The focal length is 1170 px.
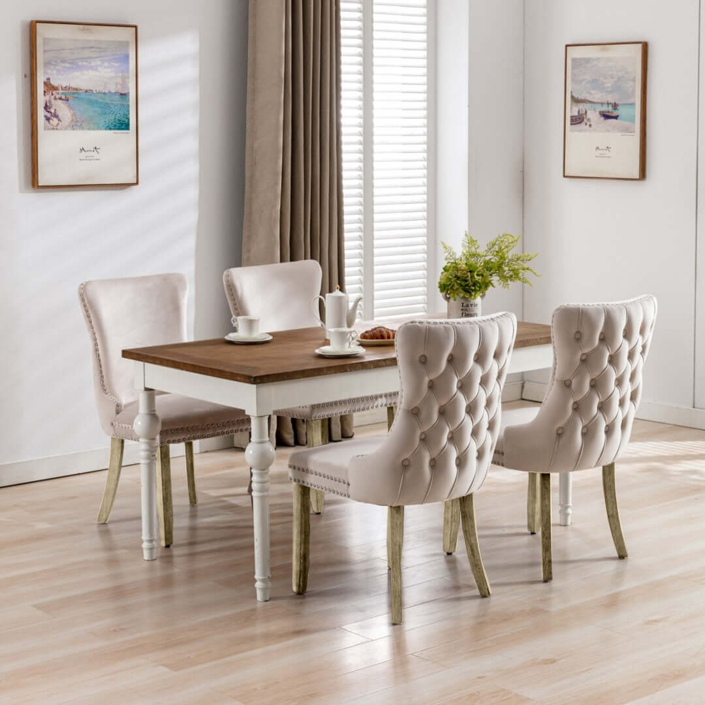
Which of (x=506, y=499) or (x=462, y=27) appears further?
(x=462, y=27)

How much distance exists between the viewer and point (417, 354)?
3311 millimetres

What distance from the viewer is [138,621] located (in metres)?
3.51

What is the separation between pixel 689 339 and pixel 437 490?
10.1ft

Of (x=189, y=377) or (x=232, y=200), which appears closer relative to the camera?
(x=189, y=377)

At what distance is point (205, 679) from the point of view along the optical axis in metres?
3.09

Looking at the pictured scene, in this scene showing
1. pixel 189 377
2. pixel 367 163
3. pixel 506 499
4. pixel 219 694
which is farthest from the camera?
pixel 367 163

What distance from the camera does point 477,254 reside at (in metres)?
4.27

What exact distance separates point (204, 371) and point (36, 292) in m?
1.66

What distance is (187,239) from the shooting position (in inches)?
218

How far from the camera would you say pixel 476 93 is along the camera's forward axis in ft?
21.5

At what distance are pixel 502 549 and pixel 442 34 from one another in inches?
136

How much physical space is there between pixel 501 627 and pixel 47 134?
2.91 meters

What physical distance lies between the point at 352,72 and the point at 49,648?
148 inches

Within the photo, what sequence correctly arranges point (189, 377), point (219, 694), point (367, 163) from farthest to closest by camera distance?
1. point (367, 163)
2. point (189, 377)
3. point (219, 694)

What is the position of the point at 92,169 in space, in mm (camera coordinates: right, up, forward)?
(-1147, 808, 5152)

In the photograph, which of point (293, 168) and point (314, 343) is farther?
point (293, 168)

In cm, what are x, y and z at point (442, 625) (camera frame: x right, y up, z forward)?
(27, -81, 348)

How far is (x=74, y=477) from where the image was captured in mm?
5238

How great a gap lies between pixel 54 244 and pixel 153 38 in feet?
3.45

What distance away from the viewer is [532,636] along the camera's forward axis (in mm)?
3375

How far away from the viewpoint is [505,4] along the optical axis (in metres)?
6.62

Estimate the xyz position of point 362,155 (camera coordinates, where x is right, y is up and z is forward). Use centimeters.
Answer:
(5, 106, 625)
